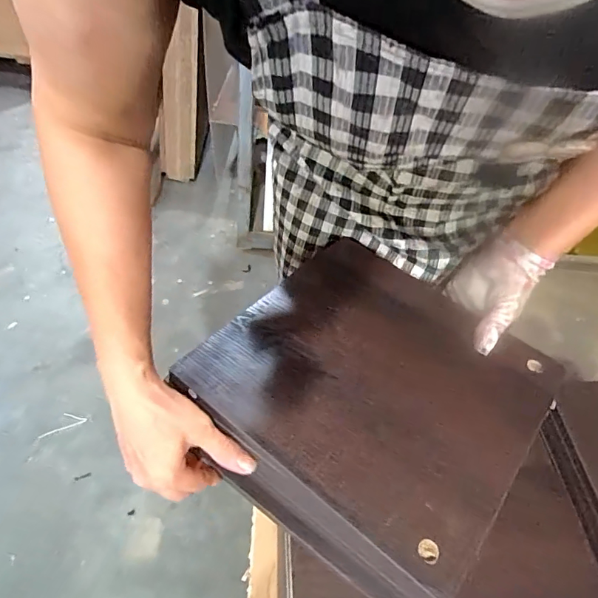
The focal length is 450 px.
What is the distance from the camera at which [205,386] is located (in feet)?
1.25

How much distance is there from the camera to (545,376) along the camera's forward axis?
420 millimetres

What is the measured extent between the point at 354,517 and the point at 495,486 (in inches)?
4.59

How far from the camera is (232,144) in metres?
1.67

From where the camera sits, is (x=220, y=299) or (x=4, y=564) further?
(x=220, y=299)

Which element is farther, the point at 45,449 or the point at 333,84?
the point at 45,449

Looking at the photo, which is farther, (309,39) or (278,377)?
(278,377)

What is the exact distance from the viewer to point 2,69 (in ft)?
6.39

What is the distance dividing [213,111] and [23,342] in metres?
0.76

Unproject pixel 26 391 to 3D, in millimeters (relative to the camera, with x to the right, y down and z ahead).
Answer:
(-628, 215, 1026)

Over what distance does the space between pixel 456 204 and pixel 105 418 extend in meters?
0.89

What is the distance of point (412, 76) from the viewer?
9.26 inches

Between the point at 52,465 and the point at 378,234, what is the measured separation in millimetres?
859

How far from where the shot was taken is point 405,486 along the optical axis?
336 mm

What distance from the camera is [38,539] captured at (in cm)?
82.3

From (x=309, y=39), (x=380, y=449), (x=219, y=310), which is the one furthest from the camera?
(x=219, y=310)

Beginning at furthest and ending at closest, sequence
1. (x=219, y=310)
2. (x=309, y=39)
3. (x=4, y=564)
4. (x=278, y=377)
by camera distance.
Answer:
(x=219, y=310) → (x=4, y=564) → (x=278, y=377) → (x=309, y=39)

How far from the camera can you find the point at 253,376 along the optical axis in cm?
39.4

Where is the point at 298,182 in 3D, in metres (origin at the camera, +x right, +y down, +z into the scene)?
(-0.001, -0.132, 0.517)

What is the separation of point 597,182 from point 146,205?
15.18 inches

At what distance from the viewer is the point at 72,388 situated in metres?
1.03

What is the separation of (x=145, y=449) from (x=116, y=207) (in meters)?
0.19

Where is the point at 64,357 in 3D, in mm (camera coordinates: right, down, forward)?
(-573, 145, 1091)
